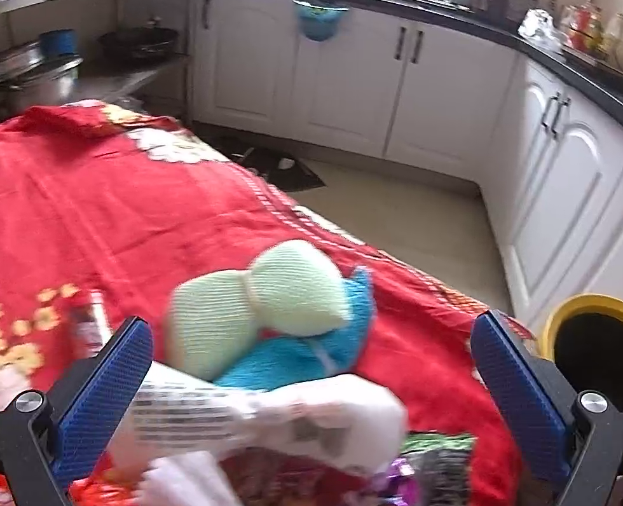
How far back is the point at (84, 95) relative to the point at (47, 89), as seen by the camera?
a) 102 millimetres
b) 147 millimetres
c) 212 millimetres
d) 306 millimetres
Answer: c
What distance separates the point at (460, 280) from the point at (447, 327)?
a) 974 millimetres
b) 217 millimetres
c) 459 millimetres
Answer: a
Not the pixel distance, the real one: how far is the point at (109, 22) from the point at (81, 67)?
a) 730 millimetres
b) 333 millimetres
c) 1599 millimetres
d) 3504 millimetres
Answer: b
